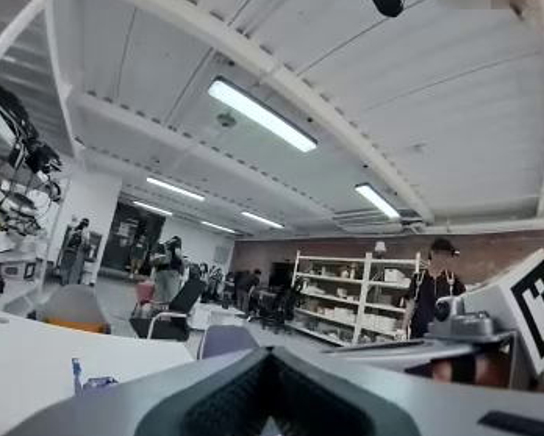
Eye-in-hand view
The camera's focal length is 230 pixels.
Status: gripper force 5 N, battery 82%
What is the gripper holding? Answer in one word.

Nothing

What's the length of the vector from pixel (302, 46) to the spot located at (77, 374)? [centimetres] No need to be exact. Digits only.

226

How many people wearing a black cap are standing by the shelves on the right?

One

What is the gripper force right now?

The gripper force is 5 N.

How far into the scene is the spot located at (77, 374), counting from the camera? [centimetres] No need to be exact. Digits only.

39

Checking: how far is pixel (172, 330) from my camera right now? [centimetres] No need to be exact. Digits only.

200

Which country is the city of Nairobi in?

Kenya

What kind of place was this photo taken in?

An indoor workshop or lab

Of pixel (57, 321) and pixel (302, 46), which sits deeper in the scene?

pixel (302, 46)

